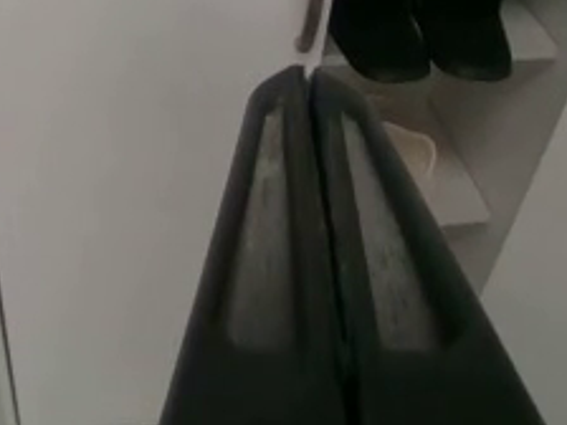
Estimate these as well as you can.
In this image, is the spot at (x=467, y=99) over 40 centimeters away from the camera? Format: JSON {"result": true}
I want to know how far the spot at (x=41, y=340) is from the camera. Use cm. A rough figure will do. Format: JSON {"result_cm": 81}
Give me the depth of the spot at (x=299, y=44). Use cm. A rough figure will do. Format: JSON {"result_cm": 62}
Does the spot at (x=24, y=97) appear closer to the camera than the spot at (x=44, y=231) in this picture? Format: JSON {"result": true}
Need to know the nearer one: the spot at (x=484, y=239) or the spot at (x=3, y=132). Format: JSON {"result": "spot at (x=3, y=132)"}
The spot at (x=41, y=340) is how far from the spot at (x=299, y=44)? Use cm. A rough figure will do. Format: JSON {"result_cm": 40}
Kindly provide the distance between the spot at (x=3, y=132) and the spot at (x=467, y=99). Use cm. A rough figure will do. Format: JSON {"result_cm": 58}
